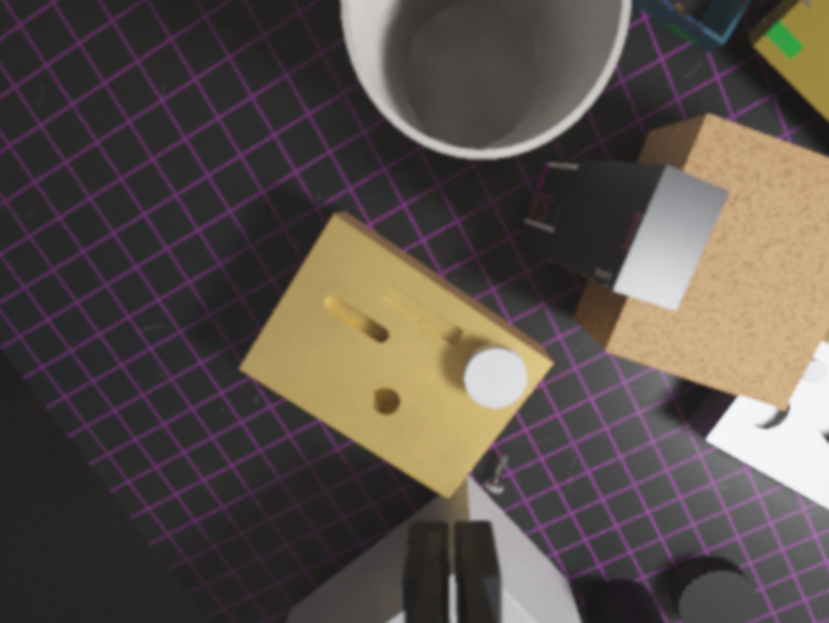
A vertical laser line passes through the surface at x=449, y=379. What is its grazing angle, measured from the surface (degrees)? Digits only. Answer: 90
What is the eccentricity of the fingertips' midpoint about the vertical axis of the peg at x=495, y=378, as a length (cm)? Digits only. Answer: 2.1
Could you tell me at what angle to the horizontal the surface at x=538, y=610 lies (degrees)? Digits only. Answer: 89
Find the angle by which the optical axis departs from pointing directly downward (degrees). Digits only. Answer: 12
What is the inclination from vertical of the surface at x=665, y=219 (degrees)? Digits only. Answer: 76
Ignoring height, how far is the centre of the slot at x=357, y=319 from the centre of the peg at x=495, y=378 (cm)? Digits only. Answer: 6.9
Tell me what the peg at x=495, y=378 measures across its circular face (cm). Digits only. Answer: 2.8
